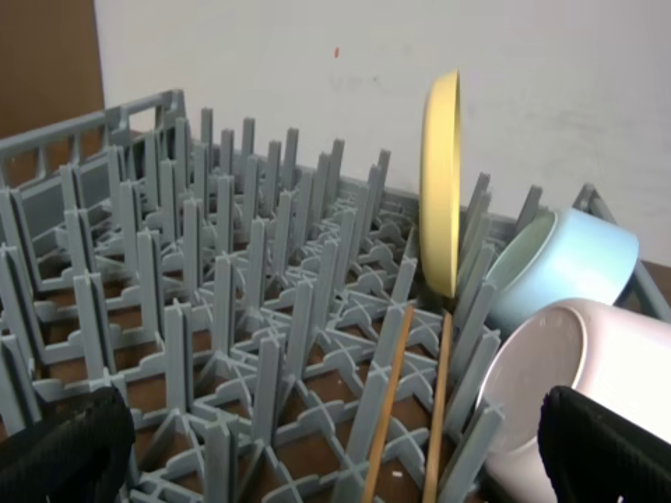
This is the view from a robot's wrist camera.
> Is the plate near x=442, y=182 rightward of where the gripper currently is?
Yep.
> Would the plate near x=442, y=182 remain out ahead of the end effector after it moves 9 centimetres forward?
Yep.
